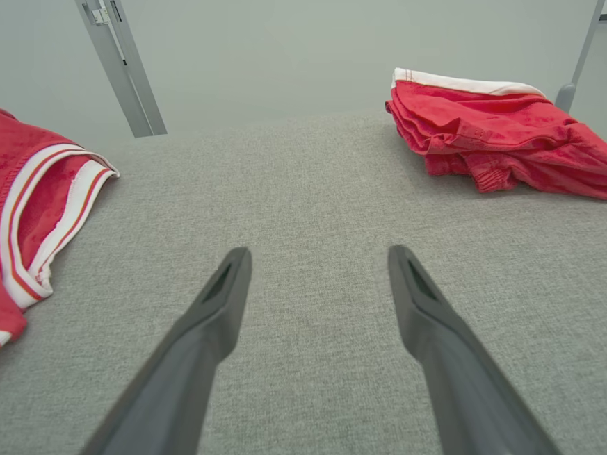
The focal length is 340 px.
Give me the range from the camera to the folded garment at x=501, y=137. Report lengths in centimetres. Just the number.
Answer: 24.2
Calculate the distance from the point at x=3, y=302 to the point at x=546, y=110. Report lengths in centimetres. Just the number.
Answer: 44.6
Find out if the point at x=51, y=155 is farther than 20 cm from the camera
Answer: yes
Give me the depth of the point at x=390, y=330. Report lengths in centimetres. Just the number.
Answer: 18.6
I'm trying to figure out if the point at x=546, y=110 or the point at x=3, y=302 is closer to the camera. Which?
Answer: point at x=3, y=302
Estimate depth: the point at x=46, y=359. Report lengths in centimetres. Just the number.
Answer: 19.0
